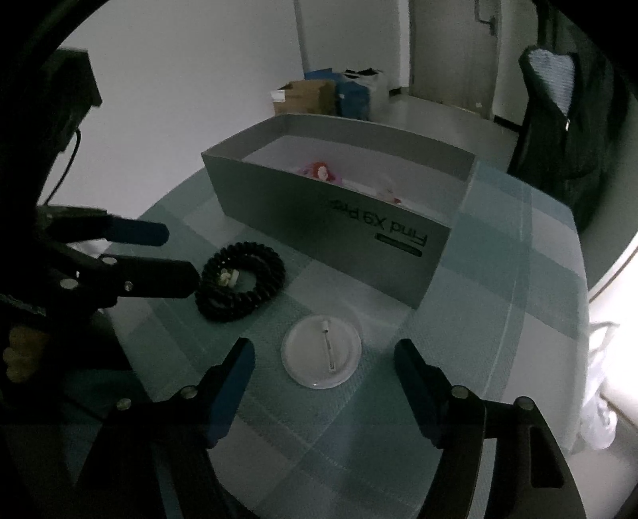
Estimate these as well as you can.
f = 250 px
**Question:** Which would more easily pass through a narrow gap, the grey box @ (388,246) or the white round lid?
**Answer:** the white round lid

**Question:** If a lidar swept both from the same distance, which of the grey box @ (388,246) or the white round lid would it hit with more beams?
**Answer:** the grey box

